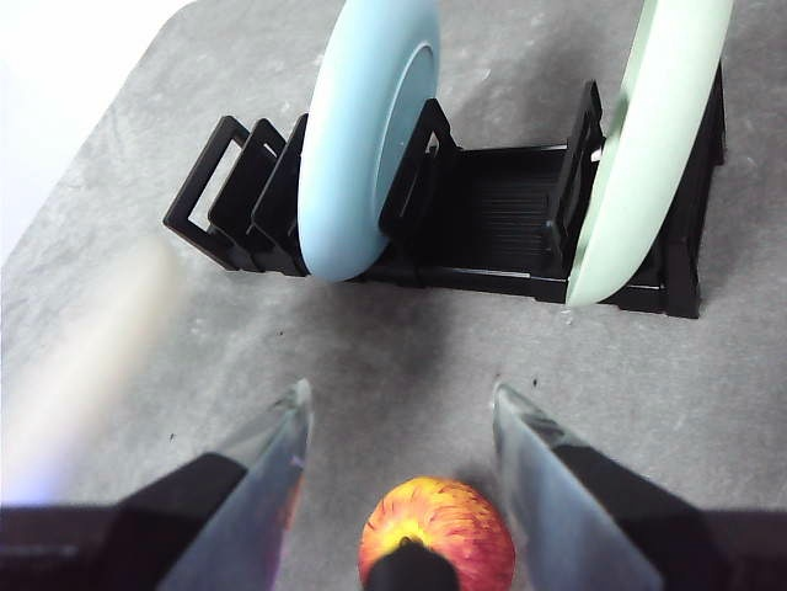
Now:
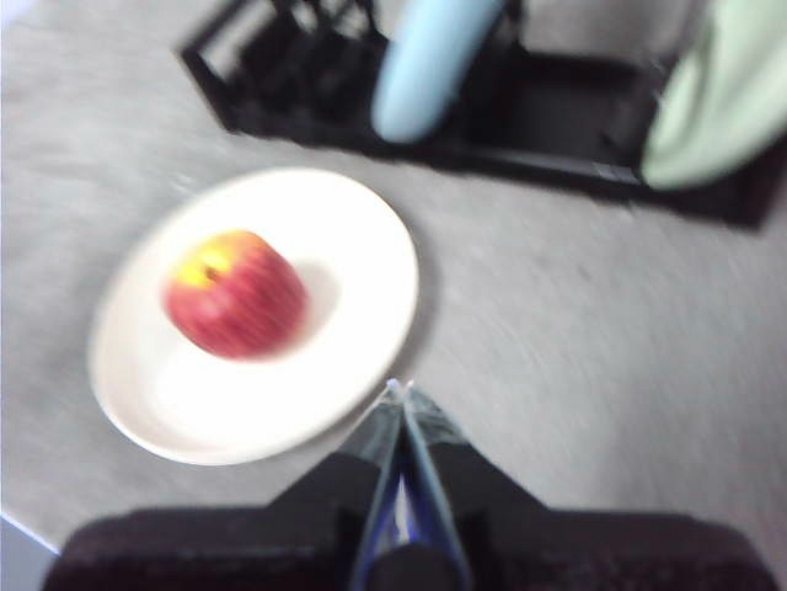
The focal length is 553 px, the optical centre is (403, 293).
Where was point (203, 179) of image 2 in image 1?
[213, 320]
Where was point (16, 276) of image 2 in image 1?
[81, 432]
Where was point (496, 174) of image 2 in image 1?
[449, 284]
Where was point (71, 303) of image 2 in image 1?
[122, 454]
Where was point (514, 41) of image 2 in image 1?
[450, 149]
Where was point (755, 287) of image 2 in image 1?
[695, 379]
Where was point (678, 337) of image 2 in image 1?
[622, 442]
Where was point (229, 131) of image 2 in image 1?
[229, 269]
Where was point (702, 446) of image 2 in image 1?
hidden
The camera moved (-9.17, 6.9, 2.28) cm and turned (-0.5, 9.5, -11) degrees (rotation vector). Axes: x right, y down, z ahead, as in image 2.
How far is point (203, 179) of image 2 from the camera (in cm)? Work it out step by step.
Same point in image 1: (213, 320)
Lens distortion: small
Corrected for the turn = (213, 320) rotated by (0.5, -9.5, 11) degrees = (102, 268)
Parallax in x = 102 − 203 = -101 px
Pixels from centre = 102 − 403 = -301 px
Depth = (focal length × move right − pixels from centre × move ahead) ÷ parallax = (553 × (-9.17) − (-301) × 2.28) ÷ (-101) = (-5071.01 − (-686.28)) ÷ (-101) = -4384.73 ÷ (-101) = 43.4 cm
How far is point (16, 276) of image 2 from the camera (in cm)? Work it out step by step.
Same point in image 1: (81, 432)
Lens distortion: small
Corrected for the turn = (81, 432) rotated by (0.5, -9.5, 11) degrees = (-79, 363)
Parallax in x = -79 − 16 = -95 px
Pixels from centre = -79 − 403 = -482 px
Depth = (focal length × move right − pixels from centre × move ahead) ÷ parallax = (553 × (-9.17) − (-482) × 2.28) ÷ (-95) = (-5071.01 − (-1098.96)) ÷ (-95) = -3972.05 ÷ (-95) = 41.8 cm
